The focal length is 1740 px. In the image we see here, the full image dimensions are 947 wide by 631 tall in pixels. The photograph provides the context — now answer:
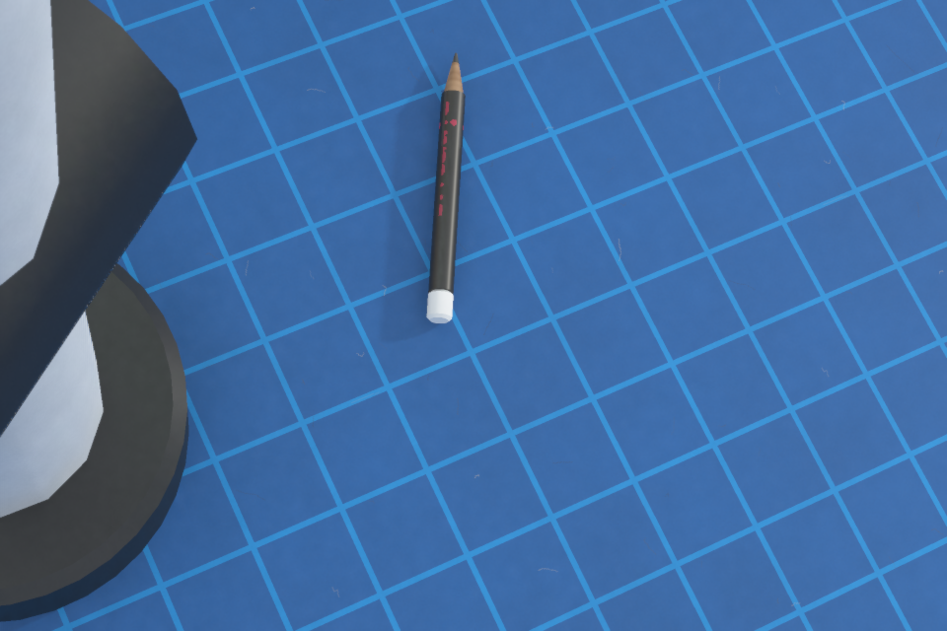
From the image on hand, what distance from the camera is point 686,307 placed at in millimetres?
568

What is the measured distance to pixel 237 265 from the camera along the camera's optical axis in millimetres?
551

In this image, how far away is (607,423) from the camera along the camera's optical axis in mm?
551

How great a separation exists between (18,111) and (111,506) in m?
0.238

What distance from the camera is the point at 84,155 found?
1.113 feet

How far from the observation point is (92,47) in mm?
337

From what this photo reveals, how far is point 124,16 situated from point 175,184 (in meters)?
0.062

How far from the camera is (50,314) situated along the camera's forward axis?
345 millimetres

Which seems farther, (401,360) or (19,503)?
(401,360)

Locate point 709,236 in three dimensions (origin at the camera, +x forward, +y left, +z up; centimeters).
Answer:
(57.7, -7.8, 2.6)

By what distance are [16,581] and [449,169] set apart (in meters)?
0.189

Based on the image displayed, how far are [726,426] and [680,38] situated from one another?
138 millimetres

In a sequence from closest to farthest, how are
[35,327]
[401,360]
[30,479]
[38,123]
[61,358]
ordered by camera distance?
[38,123]
[35,327]
[61,358]
[30,479]
[401,360]

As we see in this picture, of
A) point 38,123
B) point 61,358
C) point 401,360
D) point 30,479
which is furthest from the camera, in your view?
point 401,360

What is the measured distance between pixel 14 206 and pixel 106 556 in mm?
205

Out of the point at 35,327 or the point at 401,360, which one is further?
the point at 401,360

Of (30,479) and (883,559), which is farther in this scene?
(883,559)

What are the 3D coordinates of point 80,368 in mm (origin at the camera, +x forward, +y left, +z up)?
(436, 98, -13)

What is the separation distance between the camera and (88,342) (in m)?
0.443

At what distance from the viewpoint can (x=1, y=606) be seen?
0.480 metres

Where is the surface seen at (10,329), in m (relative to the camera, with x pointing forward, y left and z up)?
(0.333, 0.089, -0.003)

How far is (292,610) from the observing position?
519mm

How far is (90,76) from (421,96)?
0.250 metres
